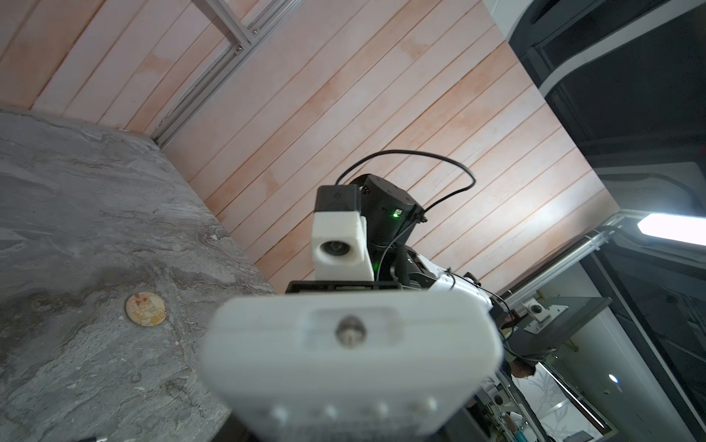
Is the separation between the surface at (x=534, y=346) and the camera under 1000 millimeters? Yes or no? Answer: yes
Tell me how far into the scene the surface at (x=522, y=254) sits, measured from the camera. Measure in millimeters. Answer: 757 millimeters or so.
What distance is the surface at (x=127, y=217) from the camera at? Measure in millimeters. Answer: Its depth is about 471 millimeters.
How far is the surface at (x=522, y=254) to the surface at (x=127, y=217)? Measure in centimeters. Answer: Best guess: 100.5 centimeters.
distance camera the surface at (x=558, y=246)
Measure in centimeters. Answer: I'd estimate 74.1 centimeters.
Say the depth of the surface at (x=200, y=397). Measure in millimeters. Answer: 382 millimeters.
